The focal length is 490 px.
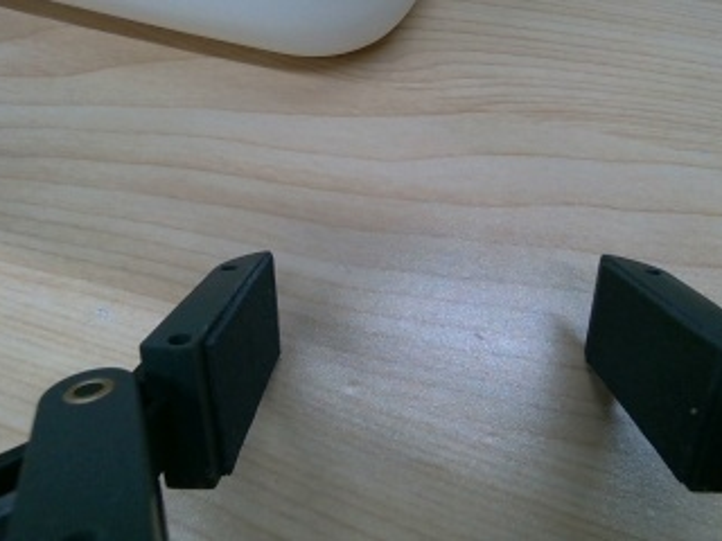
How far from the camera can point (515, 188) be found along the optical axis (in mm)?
122

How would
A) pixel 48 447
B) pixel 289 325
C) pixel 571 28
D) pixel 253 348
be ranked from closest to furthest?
pixel 48 447 → pixel 253 348 → pixel 289 325 → pixel 571 28

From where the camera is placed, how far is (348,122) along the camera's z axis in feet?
0.445

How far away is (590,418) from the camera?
0.094 metres

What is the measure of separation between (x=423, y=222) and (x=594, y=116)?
6.1cm

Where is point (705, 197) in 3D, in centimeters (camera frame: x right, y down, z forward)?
(8.7, -1.9, 11.8)

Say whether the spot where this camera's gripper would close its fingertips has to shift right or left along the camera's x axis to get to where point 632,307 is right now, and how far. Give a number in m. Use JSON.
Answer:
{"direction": "right", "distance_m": 0.026}

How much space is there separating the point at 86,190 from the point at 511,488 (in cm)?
12.1

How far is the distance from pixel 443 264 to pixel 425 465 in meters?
0.044

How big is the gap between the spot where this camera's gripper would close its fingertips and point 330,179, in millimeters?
41

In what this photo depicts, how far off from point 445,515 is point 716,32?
0.166m

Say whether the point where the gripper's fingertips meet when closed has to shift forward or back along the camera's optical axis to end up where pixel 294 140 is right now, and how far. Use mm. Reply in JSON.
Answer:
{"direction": "forward", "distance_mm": 22}

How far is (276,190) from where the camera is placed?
12.6 centimetres

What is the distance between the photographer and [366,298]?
11.0 centimetres

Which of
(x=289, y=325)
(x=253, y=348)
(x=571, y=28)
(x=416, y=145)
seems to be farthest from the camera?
(x=571, y=28)

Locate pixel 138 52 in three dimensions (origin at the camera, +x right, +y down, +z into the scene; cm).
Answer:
(-6.8, -6.7, 15.4)

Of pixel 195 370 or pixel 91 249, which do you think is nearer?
pixel 195 370

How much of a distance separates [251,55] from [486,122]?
74mm

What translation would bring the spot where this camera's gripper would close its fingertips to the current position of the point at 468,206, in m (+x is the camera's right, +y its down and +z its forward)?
(0.010, -0.022, 0.009)

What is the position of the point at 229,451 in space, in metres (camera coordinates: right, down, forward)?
(-0.019, 0.026, 0.072)

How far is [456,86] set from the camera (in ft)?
0.462

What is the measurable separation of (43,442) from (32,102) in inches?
4.93

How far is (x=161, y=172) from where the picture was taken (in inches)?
5.14

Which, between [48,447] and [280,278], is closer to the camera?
[48,447]

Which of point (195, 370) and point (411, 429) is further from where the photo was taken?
point (411, 429)

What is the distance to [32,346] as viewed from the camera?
0.357 feet

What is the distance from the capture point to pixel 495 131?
0.132 metres
